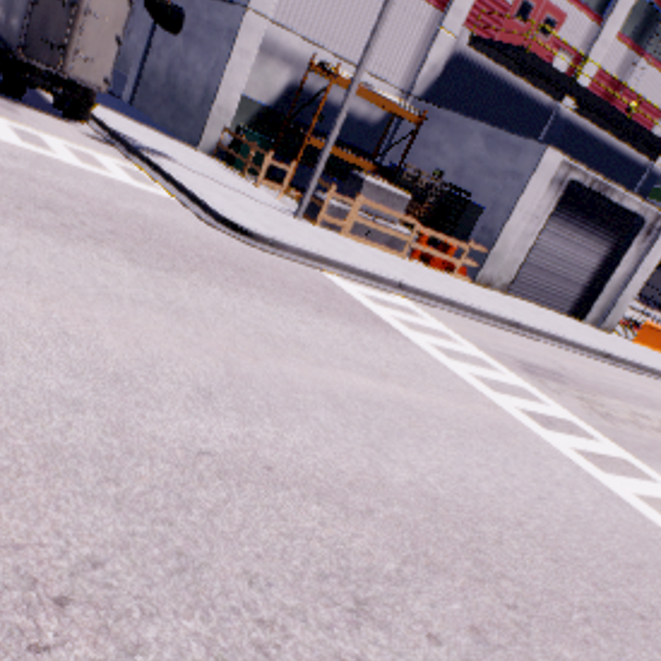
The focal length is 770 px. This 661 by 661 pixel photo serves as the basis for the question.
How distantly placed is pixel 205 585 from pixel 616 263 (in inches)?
1219

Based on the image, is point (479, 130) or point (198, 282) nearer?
point (198, 282)

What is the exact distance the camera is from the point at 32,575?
4.36m

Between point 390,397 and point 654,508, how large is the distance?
4.66 m

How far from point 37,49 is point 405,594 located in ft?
68.9

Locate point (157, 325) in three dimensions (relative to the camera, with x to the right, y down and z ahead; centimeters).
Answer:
(-227, -1, 1002)

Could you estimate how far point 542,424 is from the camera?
14.5 metres

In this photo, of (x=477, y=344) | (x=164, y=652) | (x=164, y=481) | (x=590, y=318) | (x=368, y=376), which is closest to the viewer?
(x=164, y=652)

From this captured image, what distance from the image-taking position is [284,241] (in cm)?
1921

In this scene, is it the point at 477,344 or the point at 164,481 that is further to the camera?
the point at 477,344

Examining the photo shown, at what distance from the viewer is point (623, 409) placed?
65.7ft

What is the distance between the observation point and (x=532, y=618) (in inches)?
271

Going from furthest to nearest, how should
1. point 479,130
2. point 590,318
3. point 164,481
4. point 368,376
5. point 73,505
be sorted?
point 590,318
point 479,130
point 368,376
point 164,481
point 73,505

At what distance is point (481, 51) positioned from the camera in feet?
116

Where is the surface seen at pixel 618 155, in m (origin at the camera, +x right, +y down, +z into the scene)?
(13.85, -7.93, 42.51)

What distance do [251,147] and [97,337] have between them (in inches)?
825

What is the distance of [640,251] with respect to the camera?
110 feet

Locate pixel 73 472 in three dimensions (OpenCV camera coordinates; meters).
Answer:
(-2.01, 1.11, 5.72)

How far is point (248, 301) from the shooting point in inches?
527

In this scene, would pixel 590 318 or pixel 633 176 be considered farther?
pixel 633 176

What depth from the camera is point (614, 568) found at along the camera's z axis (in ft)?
29.8

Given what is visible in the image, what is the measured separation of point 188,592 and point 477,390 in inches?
413

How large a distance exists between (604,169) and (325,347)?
33389 mm
